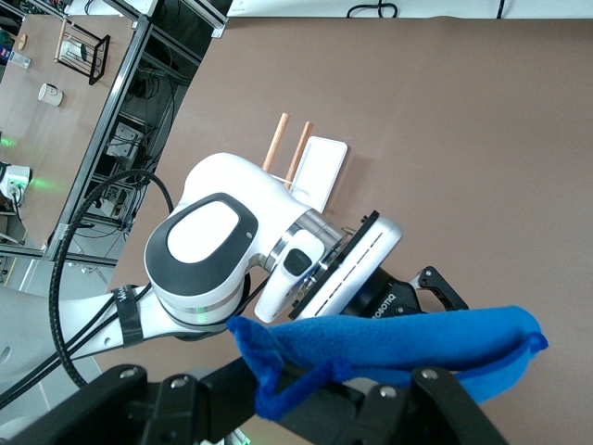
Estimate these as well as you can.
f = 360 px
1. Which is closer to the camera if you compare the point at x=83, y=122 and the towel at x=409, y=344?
That's the towel at x=409, y=344.
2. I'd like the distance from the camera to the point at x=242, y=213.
About 32.6 centimeters.
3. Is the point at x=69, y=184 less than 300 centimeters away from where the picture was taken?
Yes.
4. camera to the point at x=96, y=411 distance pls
It's 9.1 centimeters away.
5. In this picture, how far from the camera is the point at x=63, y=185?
Close to 165.7 centimeters.
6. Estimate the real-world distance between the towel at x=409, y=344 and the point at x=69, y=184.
About 185.5 centimeters.
